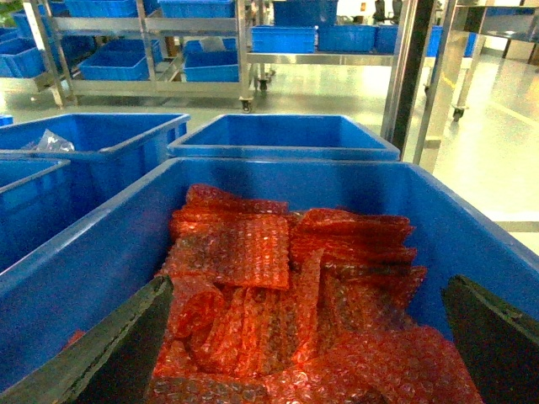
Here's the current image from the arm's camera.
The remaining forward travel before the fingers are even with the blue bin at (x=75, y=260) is 11.7cm.
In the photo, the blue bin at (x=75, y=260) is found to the left of the gripper.
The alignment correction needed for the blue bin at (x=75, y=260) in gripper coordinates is 16.0cm to the left and 8.8cm down.
